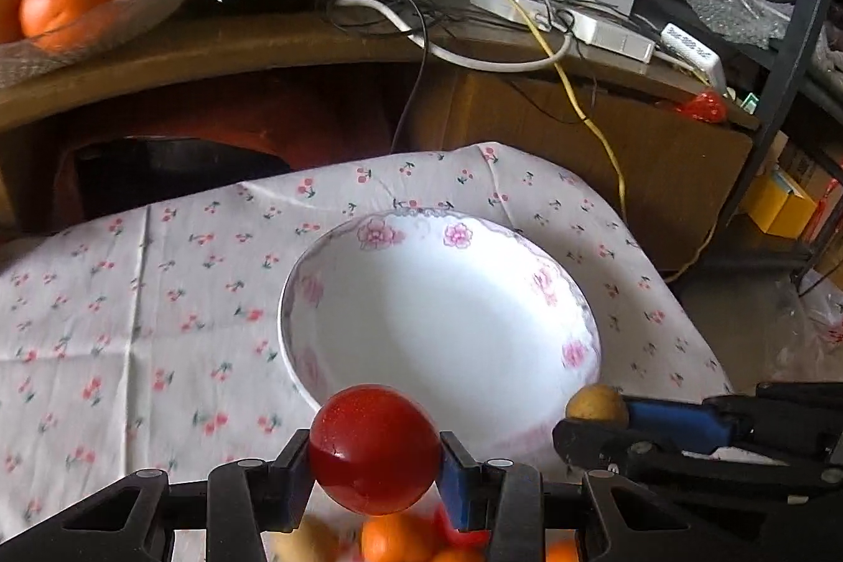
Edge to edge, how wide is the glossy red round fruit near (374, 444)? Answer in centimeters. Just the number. 3.9
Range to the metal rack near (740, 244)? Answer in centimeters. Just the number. 68.8
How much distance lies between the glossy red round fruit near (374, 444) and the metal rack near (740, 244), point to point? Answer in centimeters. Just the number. 92.3
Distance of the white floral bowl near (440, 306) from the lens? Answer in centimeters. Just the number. 29.1
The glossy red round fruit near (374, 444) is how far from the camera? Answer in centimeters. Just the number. 12.5
